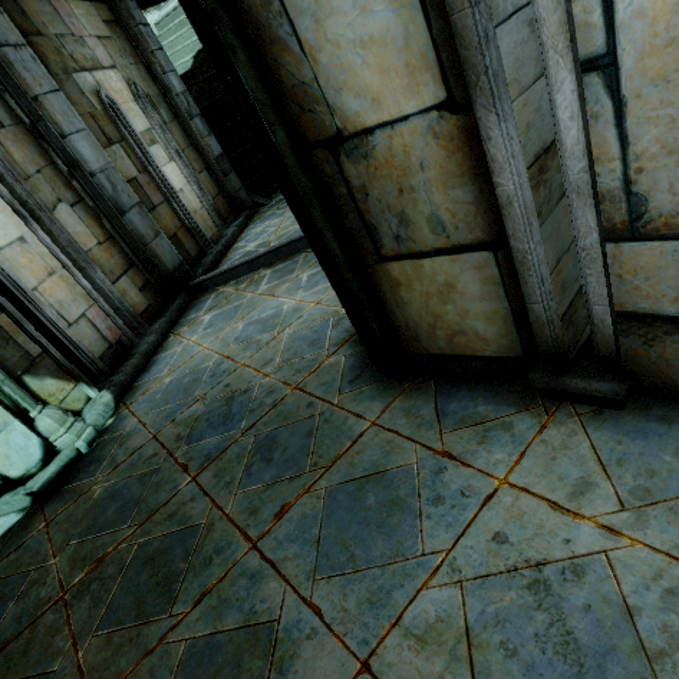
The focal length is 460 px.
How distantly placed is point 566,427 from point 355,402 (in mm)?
1344

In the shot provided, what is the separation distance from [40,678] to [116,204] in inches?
205

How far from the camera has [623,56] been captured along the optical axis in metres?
1.33

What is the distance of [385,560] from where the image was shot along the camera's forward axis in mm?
1940

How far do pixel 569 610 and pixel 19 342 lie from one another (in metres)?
4.79

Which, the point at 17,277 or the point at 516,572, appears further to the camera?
the point at 17,277

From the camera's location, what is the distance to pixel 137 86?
7886mm

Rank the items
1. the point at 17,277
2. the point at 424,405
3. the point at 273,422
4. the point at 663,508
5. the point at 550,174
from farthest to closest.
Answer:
1. the point at 17,277
2. the point at 273,422
3. the point at 424,405
4. the point at 550,174
5. the point at 663,508

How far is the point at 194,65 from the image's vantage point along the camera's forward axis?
41.2 ft

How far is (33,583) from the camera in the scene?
119 inches

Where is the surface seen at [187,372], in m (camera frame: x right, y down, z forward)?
(-1.47, 0.35, 4.68)

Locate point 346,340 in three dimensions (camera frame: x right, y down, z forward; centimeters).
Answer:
(7, 3, 372)

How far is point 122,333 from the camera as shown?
562 cm

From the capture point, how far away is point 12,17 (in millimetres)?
5990

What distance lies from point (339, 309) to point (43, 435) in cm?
275

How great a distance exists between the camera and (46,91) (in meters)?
5.73

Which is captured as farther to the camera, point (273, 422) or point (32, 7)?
point (32, 7)

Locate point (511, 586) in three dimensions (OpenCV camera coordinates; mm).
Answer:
(647, 928, 1595)

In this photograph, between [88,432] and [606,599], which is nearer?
[606,599]

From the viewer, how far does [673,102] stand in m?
1.30

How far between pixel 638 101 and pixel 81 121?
21.1 feet

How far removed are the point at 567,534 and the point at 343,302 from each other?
1.77m

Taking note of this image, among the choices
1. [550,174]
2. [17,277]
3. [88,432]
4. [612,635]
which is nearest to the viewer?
[612,635]
